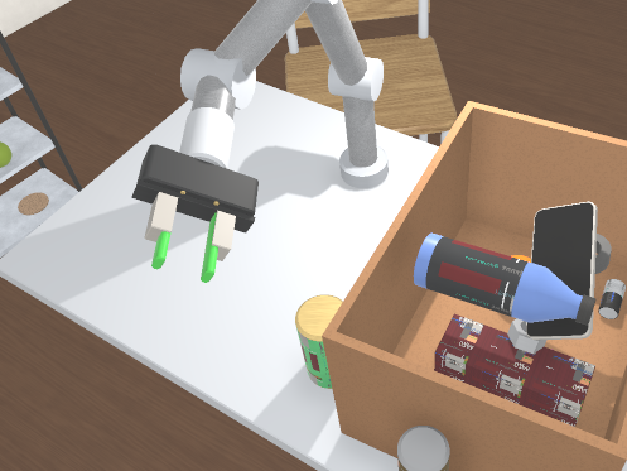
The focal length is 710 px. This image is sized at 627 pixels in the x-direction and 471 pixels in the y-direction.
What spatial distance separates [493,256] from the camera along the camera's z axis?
75.8 centimetres

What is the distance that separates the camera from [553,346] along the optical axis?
0.910 m

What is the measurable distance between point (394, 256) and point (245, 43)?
0.291m

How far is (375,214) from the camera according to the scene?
110.4cm

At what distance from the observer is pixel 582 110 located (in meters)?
2.436

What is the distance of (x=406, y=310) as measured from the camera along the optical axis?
92.8cm

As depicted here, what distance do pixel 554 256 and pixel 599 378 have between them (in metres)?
0.192

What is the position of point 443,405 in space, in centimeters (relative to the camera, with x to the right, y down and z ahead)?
(12.7, 16.7, 68.6)

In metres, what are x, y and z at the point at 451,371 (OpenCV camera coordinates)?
(0.164, 0.162, 0.834)

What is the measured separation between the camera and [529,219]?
3.290 feet

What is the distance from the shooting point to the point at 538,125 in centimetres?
87.6

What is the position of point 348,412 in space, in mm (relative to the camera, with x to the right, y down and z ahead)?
(41, 203, 815)

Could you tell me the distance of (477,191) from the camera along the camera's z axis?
101.7cm

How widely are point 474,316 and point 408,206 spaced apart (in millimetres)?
234

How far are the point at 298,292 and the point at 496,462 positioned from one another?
400 mm

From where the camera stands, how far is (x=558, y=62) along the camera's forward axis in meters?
2.627

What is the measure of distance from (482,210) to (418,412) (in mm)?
411
